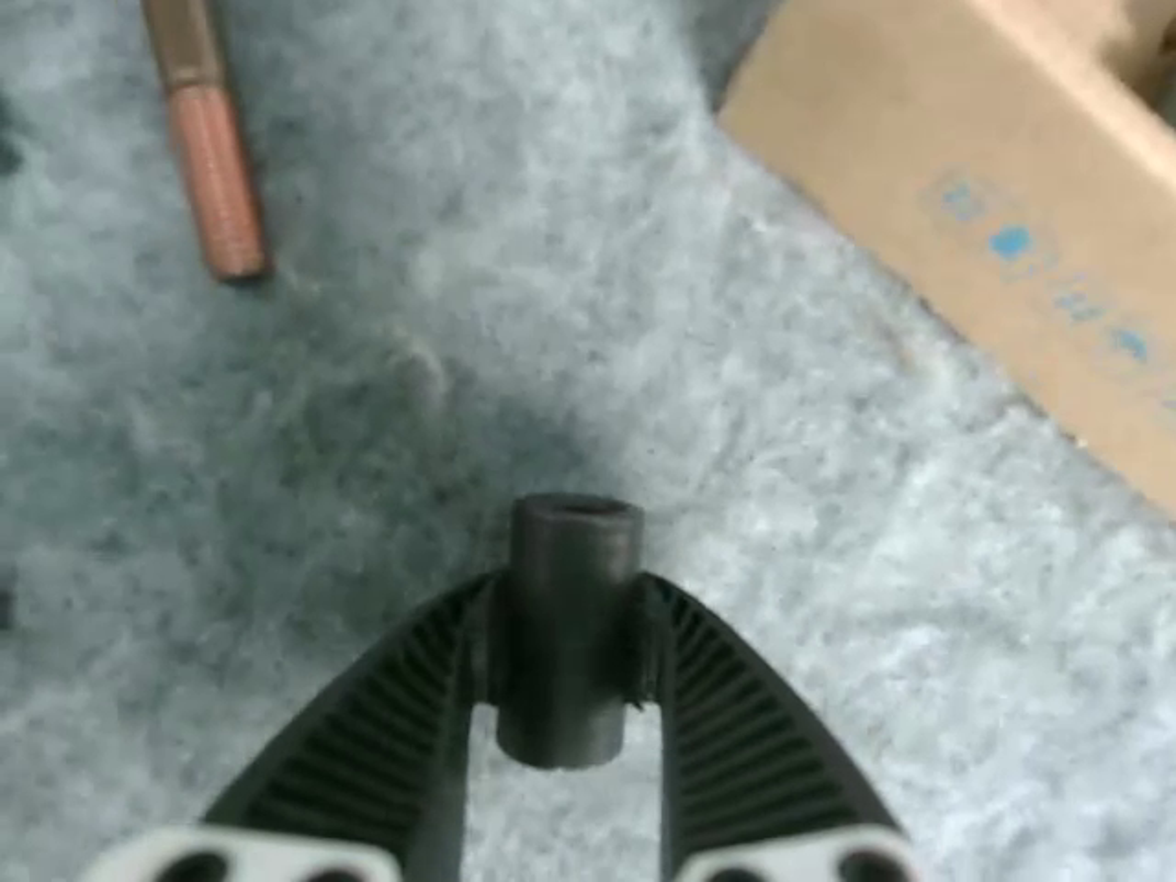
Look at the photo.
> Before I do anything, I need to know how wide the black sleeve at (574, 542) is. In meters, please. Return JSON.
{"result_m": 0.021}
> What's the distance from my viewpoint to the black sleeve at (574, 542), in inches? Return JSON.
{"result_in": 4.2}
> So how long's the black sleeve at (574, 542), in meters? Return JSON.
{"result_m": 0.036}
